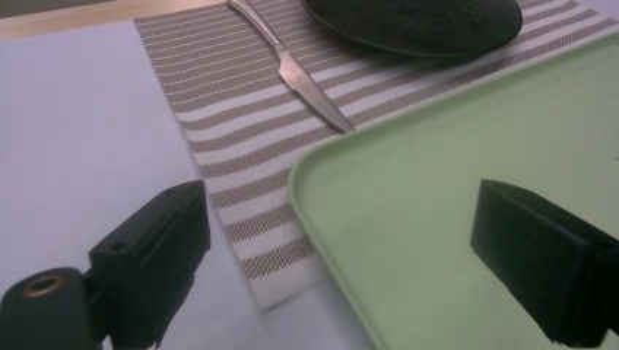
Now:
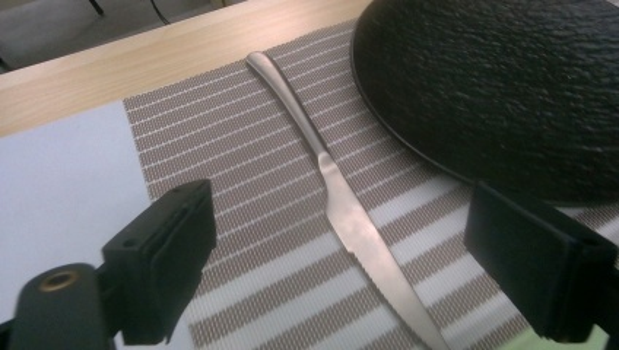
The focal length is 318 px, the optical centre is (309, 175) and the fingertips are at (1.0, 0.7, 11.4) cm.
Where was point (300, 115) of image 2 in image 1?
[264, 27]
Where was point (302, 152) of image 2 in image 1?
[270, 55]
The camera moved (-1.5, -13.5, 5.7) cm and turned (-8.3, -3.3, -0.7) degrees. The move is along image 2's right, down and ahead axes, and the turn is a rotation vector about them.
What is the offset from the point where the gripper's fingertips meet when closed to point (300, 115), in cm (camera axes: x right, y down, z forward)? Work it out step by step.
Same point in image 1: (264, 27)
Lens distortion: small
With the camera's turn undone = (264, 27) rotated by (8.3, 3.3, 0.7) degrees = (282, -33)
Parallax in y = -33 - 115 = -148 px
Pixels from centre = -33 - 175 = -208 px
Depth = (focal length · move down - pixels from centre · move ahead) / parallax = (318 · (-13.5) - (-208) · 5.7) / (-148) = (-4293 - (-1185.6)) / (-148) = -3107.4 / (-148) = 21.0 cm
Right of the camera = (x - centre x) · depth / focal length = (300 - 309) · 21.0 / 318 = -0.6 cm
Down from the camera = (y - centre y) · depth / focal length = (115 - 175) · 21.0 / 318 = -4.0 cm
From the fingertips = (right, down, depth) - fingertips = (-0.6, -4.0, 21.0) - (1.0, 0.7, 11.4) = (-1.6, -4.7, 9.6) cm
Between the fingers? no
